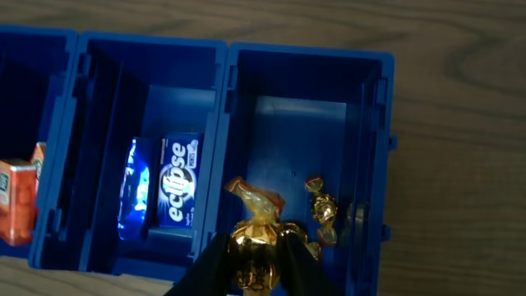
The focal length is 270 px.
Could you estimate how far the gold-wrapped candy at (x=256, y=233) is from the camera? 8.7 centimetres
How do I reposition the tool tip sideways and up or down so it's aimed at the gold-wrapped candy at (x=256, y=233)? left by 0.2 centimetres; up by 0.9 centimetres
